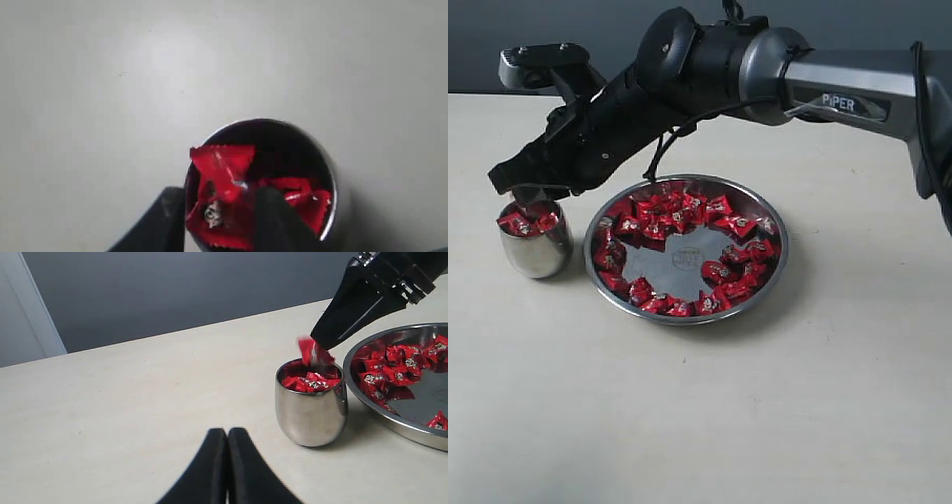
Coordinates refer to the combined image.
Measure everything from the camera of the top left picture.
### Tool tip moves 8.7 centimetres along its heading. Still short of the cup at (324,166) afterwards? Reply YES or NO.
NO

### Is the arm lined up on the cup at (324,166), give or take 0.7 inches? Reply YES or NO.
NO

